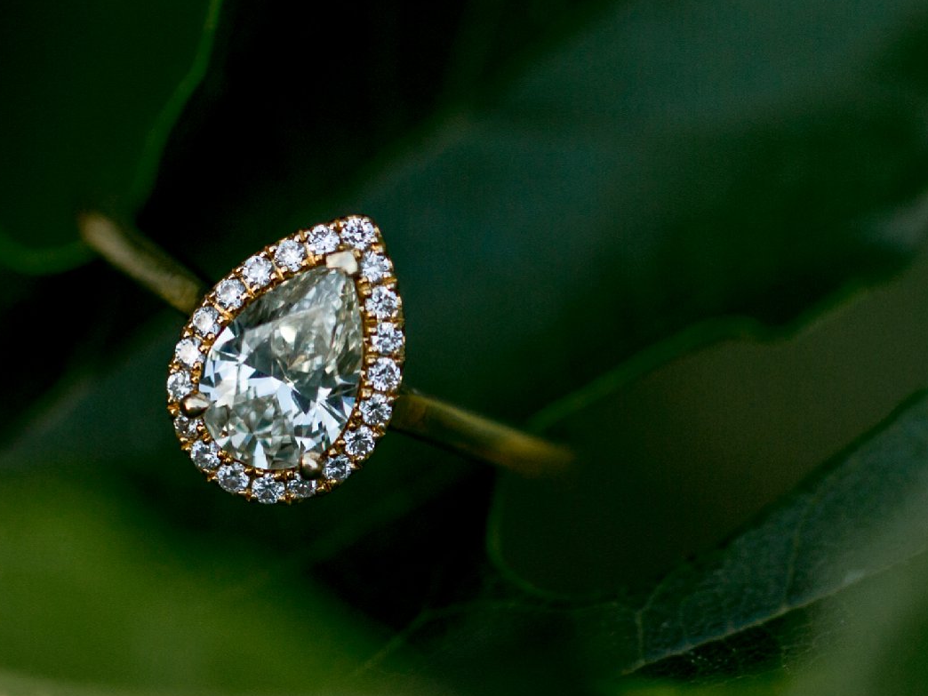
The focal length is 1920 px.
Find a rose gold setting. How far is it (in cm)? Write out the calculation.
Position in the image: (373, 361)
Edge pixels: (230, 492), (367, 218)
Apparent size = √((367 - 230)² + (492 - 218)²) = 306 px
Physical size ≈ 1.5 cm
Distance = focal length · physical size / apparent size = 1920 · 1.5 / 306 = 9.4 cm
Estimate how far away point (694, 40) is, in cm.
9.0
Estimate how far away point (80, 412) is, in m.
0.093
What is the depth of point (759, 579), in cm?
7.6
